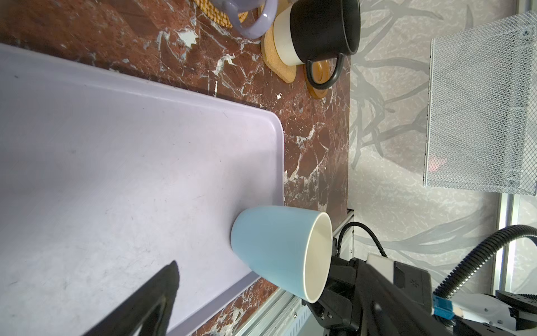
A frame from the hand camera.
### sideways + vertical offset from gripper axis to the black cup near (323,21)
Right 2.8 in, up 5.2 in

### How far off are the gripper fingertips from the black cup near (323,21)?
10.4 in

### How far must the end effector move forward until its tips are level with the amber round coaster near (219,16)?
7.7 in

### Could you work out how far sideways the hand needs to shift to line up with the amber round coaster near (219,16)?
Left 2.0 in

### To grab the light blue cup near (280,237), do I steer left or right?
Right

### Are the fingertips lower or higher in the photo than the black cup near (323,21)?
Lower

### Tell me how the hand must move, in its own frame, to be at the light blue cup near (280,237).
Right 0.6 in, down 2.1 in, forward 3.0 in

